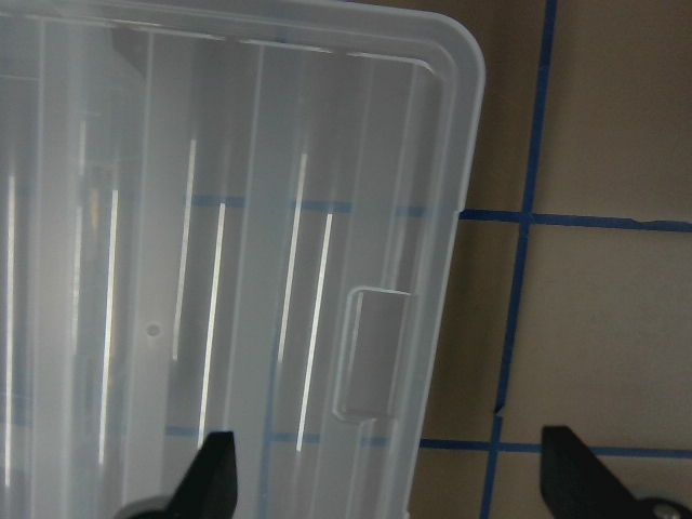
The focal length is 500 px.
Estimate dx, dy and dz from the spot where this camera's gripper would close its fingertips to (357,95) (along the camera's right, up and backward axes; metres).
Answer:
(-0.003, 0.207, -0.291)

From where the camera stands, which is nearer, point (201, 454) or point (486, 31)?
point (201, 454)

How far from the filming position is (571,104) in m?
0.456

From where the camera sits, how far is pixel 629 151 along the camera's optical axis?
0.465m

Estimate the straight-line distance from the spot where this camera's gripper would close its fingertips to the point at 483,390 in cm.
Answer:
37.7

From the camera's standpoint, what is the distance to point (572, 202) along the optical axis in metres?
0.473

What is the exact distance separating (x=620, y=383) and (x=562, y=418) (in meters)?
0.068

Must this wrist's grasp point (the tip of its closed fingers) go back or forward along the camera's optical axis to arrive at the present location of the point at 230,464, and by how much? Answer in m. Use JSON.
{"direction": "back", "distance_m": 0.019}

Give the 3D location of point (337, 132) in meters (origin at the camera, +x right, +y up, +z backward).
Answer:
(-0.009, 0.118, -0.459)

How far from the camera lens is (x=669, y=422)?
20.33 inches

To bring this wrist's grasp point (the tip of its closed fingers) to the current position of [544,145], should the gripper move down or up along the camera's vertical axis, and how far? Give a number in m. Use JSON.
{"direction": "up", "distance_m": 0.165}

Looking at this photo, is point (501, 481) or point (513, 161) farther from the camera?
point (501, 481)

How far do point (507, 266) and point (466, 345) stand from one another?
3.46 inches

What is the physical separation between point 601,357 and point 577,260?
4.12 inches

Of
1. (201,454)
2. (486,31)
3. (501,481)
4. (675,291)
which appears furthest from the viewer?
(501,481)

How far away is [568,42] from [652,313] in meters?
0.272

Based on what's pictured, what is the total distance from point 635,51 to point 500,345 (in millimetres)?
297

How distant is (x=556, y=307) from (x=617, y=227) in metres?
0.095

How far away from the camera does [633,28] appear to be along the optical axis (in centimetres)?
44.5

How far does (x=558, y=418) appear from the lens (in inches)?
20.28

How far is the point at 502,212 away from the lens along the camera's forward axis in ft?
1.556

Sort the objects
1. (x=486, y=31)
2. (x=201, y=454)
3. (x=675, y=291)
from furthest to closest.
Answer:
(x=675, y=291) → (x=486, y=31) → (x=201, y=454)

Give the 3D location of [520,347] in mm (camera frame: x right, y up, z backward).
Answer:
(173, -86, -500)

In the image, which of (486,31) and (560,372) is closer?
(486,31)

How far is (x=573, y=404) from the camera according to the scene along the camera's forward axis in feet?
1.680

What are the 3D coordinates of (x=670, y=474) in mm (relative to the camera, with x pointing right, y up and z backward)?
(342, -225, -527)

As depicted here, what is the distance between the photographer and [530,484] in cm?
52.9
